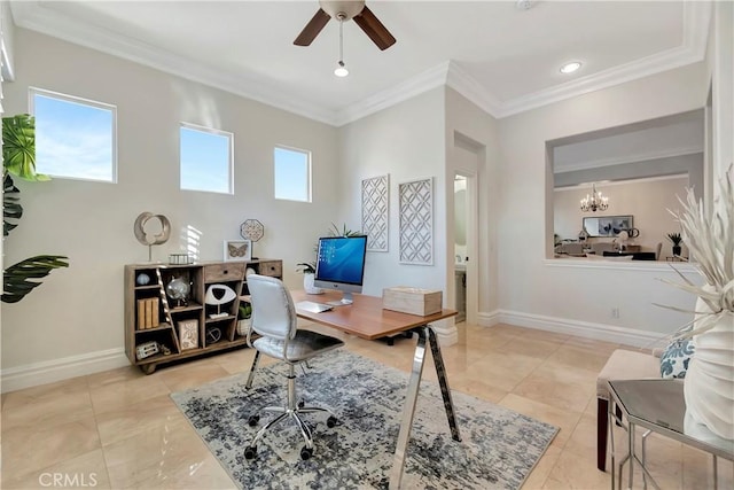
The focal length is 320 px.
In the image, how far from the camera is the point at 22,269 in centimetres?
221

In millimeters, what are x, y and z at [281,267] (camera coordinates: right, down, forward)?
(-991, 266, 3705)

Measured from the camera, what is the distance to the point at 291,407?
1.95 m

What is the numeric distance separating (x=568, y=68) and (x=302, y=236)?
3.71 m

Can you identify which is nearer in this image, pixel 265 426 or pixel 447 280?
pixel 265 426

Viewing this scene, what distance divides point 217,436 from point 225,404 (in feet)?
1.30

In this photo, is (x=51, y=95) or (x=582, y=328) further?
(x=582, y=328)

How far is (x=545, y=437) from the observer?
1891 mm

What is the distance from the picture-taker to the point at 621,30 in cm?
289

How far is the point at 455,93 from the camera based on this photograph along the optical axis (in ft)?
12.2

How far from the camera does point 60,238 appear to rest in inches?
107

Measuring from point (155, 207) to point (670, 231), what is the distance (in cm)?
1025

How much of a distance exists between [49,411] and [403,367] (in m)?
2.65

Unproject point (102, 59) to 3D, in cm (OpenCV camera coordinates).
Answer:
(-243, -170, 293)

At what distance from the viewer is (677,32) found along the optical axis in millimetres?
2910

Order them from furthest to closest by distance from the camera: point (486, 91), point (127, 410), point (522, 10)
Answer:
point (486, 91) > point (522, 10) > point (127, 410)

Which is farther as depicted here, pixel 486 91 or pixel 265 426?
pixel 486 91

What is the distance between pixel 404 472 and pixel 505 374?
1.57m

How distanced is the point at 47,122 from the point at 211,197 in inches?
55.4

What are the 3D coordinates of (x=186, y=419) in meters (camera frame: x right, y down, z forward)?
(-1.19, 1.15, 2.11)

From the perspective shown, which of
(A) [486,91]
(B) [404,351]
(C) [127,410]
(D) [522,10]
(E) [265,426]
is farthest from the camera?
(A) [486,91]

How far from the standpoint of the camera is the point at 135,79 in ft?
10.2

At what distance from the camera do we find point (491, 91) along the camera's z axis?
13.3 feet
